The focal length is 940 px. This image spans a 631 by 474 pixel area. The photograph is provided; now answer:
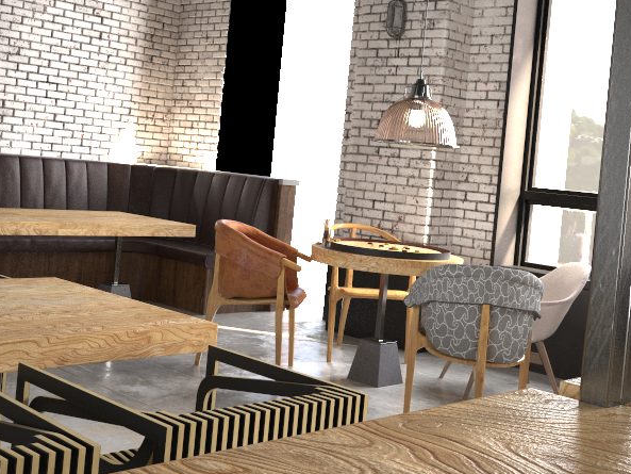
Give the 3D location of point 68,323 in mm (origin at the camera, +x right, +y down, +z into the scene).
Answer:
(-743, 258, 2857)

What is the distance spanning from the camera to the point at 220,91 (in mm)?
9017

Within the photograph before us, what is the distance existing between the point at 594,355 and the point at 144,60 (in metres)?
8.51

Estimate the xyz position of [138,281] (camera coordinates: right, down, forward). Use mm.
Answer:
(-1524, 382, 8170)

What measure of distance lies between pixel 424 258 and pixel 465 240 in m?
1.66

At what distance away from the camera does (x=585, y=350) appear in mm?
1193

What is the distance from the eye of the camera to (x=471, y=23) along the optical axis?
7.02 meters

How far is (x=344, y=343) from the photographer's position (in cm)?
705

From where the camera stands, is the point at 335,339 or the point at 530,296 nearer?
the point at 530,296

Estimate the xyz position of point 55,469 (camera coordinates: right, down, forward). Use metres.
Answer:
(-0.49, 0.44, 1.82)

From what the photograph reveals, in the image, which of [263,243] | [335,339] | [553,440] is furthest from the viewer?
[335,339]

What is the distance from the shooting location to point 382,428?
0.99 meters

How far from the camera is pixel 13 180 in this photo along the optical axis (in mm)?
7824

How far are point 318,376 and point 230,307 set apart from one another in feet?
7.04

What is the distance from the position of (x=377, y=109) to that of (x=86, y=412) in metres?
5.24

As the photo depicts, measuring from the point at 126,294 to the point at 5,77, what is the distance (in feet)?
8.05

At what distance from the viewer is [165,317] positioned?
10.2 feet

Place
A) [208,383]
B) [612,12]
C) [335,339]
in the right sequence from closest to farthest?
[208,383] < [612,12] < [335,339]

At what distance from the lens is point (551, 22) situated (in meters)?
6.92

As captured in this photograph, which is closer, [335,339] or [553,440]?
[553,440]

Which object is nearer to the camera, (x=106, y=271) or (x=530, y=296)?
(x=530, y=296)

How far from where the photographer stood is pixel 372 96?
7257mm

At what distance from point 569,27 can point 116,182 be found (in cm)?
417
